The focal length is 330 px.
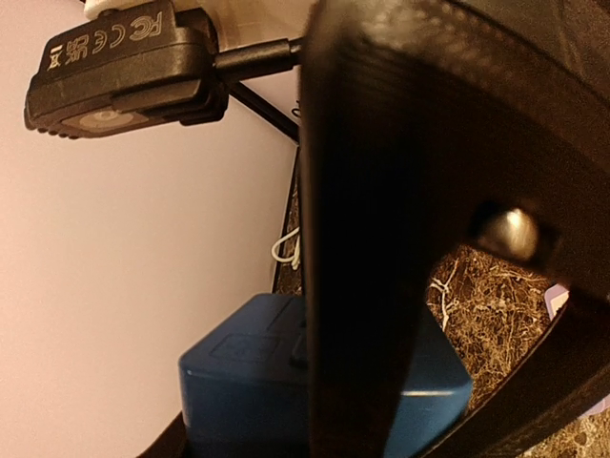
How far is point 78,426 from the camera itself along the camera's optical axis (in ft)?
1.282

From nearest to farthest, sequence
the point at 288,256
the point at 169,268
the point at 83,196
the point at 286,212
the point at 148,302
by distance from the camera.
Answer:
the point at 83,196 < the point at 148,302 < the point at 169,268 < the point at 288,256 < the point at 286,212

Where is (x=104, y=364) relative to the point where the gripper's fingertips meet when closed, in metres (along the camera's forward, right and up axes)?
(0.362, -0.328, -0.173)

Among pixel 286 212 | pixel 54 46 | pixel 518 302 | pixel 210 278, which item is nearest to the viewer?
pixel 54 46

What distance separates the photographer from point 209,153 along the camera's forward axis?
2.272 ft

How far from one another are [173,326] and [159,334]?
1.28 inches

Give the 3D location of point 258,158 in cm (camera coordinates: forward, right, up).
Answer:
(79.0, -9.4, 17.5)

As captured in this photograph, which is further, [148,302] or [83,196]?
[148,302]

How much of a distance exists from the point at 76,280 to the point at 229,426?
0.534m

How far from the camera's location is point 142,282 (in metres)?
0.538

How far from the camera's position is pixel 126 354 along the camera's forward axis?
1.601ft

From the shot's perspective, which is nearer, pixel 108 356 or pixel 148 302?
pixel 108 356

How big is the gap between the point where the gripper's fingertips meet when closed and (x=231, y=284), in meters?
0.597

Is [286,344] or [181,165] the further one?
[181,165]

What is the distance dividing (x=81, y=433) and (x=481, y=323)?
2.114ft

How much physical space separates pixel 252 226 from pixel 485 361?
547 millimetres

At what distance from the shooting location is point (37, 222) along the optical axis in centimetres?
41.9

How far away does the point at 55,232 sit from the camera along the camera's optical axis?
1.445 ft

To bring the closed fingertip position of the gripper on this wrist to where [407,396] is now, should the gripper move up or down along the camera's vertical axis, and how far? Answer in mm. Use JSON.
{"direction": "up", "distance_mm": 25}

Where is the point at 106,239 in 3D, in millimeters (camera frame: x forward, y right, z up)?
(505, -333, -17)

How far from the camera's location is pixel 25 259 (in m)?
0.395

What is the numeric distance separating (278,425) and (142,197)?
1.958 feet

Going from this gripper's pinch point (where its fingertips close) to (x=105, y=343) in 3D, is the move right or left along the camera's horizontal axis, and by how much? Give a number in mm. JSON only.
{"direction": "left", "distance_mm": 327}

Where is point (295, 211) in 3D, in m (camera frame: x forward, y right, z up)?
(0.769, -0.003, 0.044)

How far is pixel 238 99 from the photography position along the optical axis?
0.778 metres

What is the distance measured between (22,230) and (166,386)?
14.65 inches

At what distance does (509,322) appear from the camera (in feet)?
1.150
